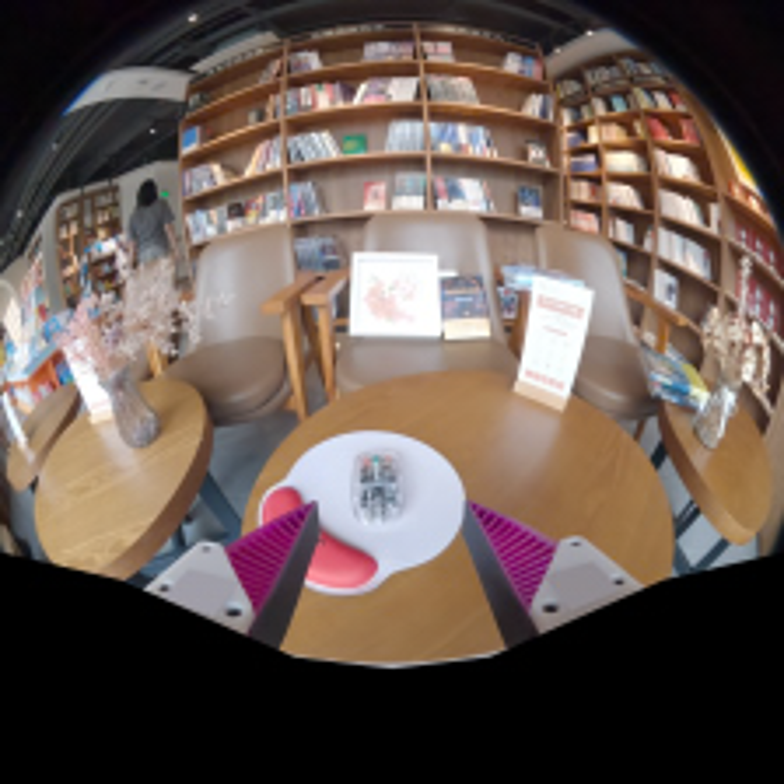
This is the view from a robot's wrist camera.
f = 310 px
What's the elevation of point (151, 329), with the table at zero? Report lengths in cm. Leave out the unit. 20.6
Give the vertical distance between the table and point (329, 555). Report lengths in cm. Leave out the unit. 1.7
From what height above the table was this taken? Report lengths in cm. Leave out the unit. 31.5
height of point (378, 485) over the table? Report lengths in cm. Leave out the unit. 2.2
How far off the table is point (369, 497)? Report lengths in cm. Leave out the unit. 2.0
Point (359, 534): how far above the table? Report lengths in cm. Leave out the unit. 0.0
